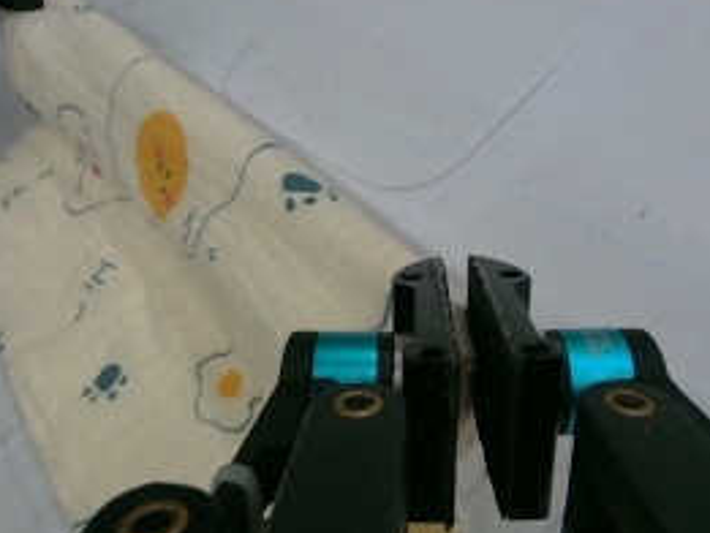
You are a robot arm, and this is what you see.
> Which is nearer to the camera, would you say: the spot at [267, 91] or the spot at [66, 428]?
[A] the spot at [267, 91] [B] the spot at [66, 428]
[B]
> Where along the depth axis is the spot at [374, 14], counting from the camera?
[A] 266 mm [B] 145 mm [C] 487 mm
[A]
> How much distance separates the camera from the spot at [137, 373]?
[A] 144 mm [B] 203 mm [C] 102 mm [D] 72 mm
[B]
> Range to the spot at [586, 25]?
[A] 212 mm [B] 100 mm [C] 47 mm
[A]
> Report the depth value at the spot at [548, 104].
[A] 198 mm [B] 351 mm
[A]
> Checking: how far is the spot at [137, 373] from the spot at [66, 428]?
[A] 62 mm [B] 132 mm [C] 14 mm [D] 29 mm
[D]
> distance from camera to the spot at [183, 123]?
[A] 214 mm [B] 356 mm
[A]
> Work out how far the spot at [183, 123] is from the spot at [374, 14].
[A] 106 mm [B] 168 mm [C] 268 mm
[A]
